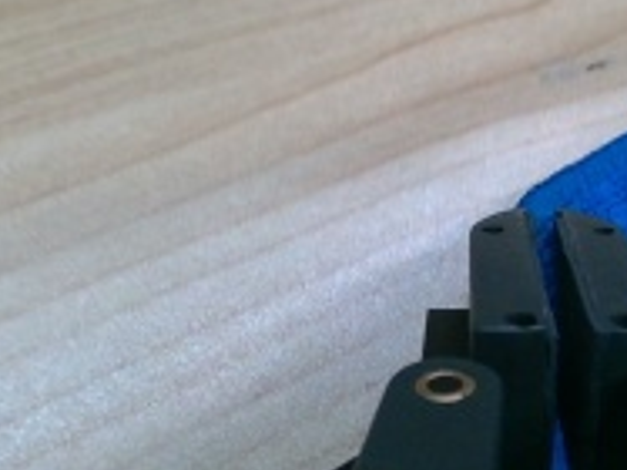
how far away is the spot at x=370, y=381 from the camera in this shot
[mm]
107 millimeters
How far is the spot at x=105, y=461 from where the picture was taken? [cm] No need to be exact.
10 centimeters
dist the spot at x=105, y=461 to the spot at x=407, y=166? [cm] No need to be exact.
6 centimeters
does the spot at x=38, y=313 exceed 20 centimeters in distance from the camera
no
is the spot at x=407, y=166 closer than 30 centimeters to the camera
yes
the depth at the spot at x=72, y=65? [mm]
132 millimeters
